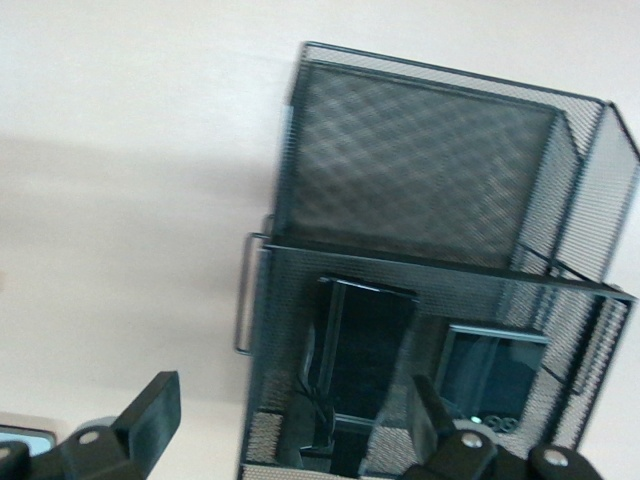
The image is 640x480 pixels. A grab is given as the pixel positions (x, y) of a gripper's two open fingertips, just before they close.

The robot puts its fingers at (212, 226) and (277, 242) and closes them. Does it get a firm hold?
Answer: No

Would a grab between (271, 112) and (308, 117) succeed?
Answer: Yes

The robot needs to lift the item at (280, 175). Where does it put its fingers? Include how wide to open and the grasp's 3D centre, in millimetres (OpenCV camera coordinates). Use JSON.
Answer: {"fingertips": [[268, 147], [303, 153]], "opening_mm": 26, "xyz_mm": [-27, -67, 284]}

